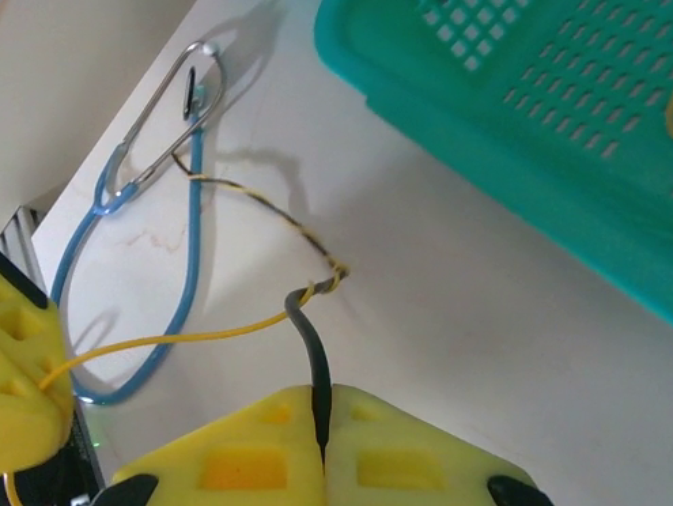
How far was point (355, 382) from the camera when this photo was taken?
30.6 cm

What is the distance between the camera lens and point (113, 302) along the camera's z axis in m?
0.457

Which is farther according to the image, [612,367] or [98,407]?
[98,407]

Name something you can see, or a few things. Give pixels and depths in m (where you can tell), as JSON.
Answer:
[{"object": "smooth desk", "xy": [468, 348], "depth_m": 0.275}, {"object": "black cable", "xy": [307, 342]}]

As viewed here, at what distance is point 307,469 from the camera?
0.219 ft

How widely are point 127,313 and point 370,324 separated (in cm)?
23.4

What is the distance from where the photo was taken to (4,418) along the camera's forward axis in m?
0.122

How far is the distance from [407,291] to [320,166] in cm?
11.2

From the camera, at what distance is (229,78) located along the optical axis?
444 millimetres

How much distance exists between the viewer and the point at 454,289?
287 mm

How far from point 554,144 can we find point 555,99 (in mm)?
26

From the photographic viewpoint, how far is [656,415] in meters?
0.225

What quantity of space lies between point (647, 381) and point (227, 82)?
36.7cm

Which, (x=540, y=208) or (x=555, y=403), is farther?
(x=555, y=403)

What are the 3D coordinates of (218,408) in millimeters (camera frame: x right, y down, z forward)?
(-79, 104, 359)

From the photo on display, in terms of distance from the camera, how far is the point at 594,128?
0.263 meters

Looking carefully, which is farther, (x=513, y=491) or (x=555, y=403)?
(x=555, y=403)

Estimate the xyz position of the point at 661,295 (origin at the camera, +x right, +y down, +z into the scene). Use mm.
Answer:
(85, 11, 143)
